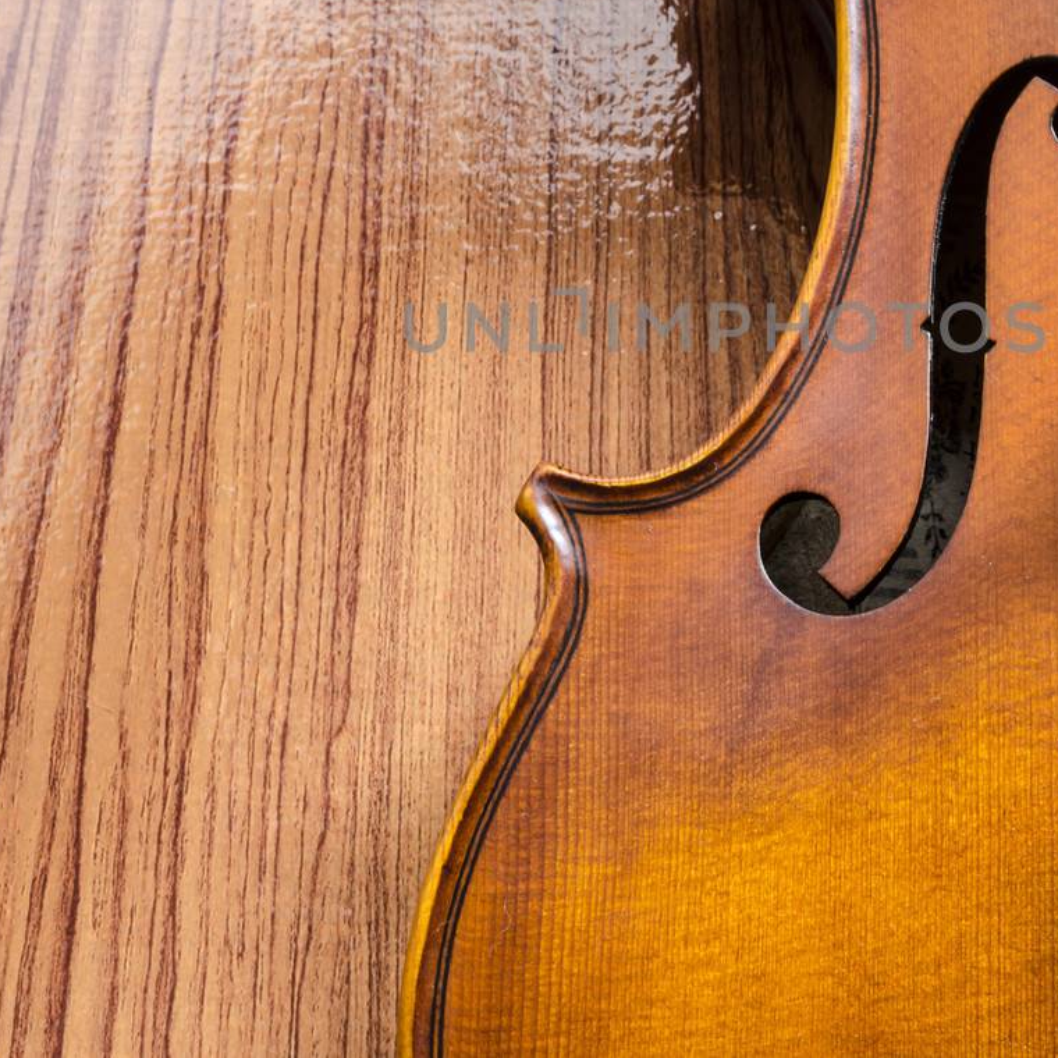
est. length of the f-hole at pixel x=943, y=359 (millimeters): 70
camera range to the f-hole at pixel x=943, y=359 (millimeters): 301
